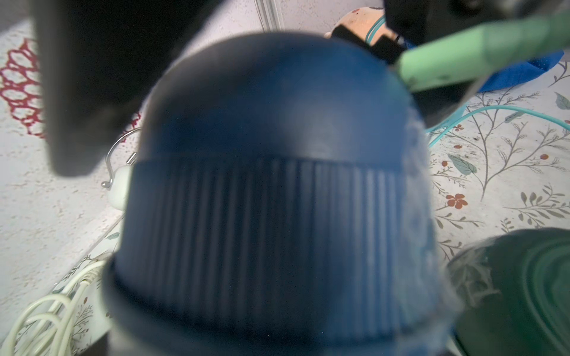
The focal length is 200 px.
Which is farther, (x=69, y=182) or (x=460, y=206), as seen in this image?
(x=69, y=182)

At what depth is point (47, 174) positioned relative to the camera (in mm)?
309

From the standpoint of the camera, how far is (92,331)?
0.866 ft

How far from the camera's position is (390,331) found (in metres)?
0.053

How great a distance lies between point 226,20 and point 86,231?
50.1cm

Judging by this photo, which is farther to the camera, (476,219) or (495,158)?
(495,158)

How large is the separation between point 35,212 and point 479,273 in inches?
20.82

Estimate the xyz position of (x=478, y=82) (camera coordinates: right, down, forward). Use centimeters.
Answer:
(7.4, -3.1, 7.1)

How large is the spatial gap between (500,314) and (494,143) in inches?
8.83

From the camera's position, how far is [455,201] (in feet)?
0.697

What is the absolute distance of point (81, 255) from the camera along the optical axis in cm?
37.0

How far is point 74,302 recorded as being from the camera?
255 mm

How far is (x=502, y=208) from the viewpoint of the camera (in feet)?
0.645

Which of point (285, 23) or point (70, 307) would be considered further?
point (285, 23)

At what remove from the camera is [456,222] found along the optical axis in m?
0.202

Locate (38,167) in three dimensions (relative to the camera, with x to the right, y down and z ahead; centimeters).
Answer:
(-35.2, -1.2, 30.1)

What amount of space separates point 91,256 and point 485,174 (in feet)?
1.866
